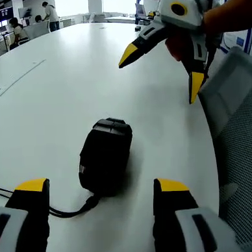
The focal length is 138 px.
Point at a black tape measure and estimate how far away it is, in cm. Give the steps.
Pixel: (105, 154)
Endpoints: (81, 152), (127, 161)
Apparent size = sqrt((127 - 81)**2 + (161 - 152)**2) = 47 px
Physical size ~ 4.4 cm
Distance from the camera = focal length * physical size / apparent size = 138 * 4.4 / 47 = 12.9 cm
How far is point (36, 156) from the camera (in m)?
0.198
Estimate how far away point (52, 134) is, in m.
0.230
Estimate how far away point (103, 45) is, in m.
0.638
